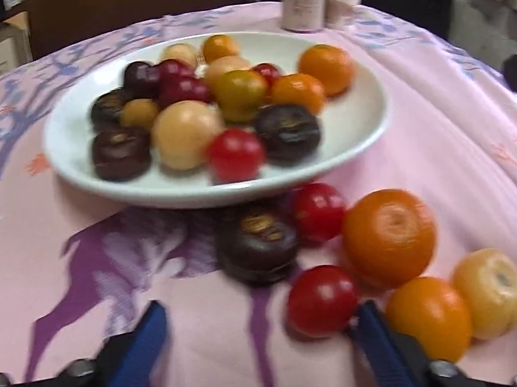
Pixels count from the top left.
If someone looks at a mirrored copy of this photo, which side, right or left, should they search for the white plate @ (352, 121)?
left
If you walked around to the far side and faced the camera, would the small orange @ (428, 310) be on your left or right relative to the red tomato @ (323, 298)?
left
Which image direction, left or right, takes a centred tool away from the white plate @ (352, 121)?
left
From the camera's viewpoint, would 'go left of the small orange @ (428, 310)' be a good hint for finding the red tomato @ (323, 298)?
yes
